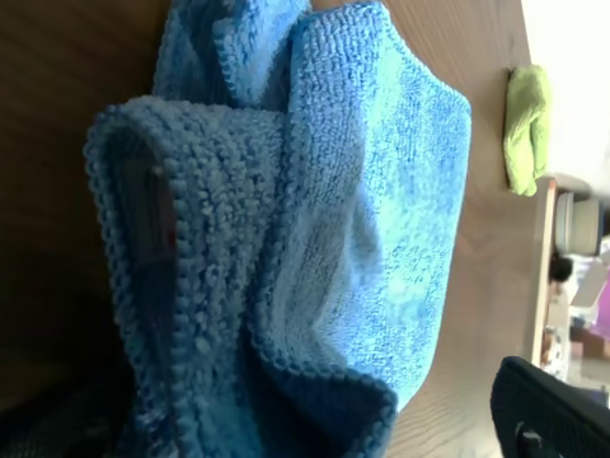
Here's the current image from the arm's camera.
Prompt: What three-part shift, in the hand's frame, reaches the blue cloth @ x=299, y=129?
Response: Looks like 0.0 inches to the left, 2.1 inches up and 0.7 inches forward.

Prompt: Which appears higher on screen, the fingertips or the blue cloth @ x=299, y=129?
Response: The blue cloth @ x=299, y=129 is higher in the photo.

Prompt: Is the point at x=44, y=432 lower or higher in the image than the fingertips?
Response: In the image, the point at x=44, y=432 appears lower than the fingertips.

